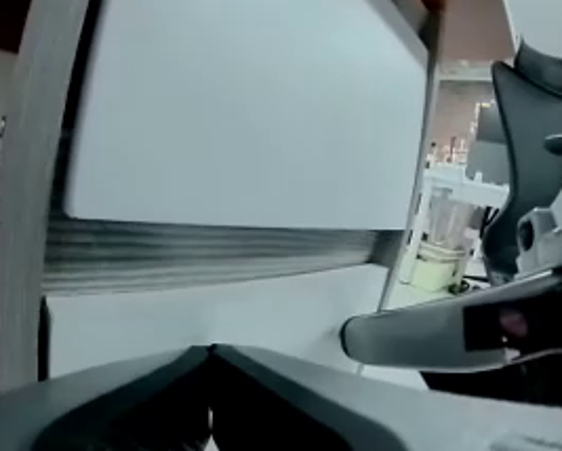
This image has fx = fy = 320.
> Compute the depth of the point at (49, 275) in camera coordinates. Use meters.
0.067 metres
> Straight-line distance, the point at (87, 57) to the point at (453, 247), in meters?
2.538 metres
> larger white panel visible? Write 1 for yes and 0 for no.
1
> Tell me how far into the scene the drawer at pixel (264, 315) sits, measured from the camera. Use meters.
0.138 metres
